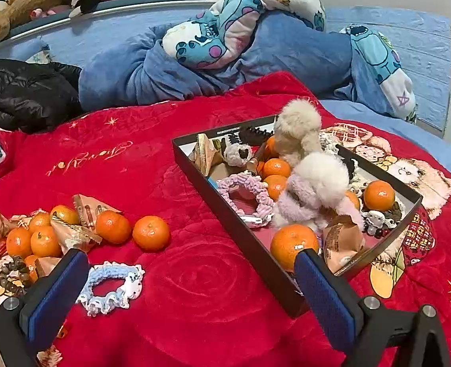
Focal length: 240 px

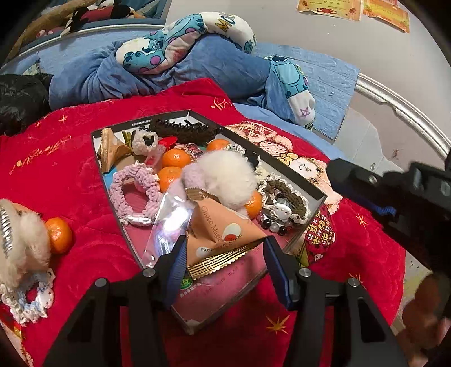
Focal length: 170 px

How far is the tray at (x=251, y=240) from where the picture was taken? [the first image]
20.5 centimeters.

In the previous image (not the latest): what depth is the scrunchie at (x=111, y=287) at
19.1 centimeters.

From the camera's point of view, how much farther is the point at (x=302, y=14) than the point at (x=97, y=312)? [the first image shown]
46.4 centimeters.

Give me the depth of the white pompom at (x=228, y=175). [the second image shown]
12.8 centimeters.

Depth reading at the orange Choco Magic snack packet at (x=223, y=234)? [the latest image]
9.5 centimeters.

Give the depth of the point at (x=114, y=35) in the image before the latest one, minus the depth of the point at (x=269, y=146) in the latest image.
64.3 centimeters.

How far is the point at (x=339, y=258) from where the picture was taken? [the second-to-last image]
18.6 centimeters.

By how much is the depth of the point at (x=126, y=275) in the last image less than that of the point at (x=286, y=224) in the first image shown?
12.3 centimeters.

